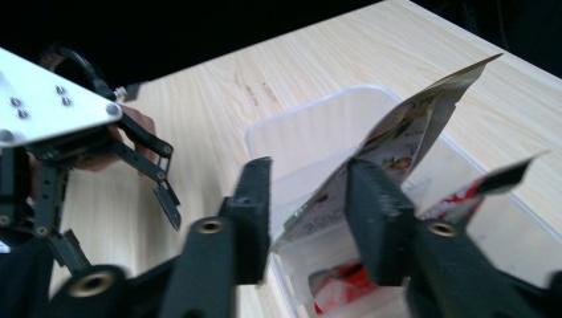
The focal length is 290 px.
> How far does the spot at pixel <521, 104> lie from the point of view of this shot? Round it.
33 centimeters
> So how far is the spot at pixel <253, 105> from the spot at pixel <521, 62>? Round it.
36 centimeters
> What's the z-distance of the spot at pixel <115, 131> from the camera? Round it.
23 centimeters
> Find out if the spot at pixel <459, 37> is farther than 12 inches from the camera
yes
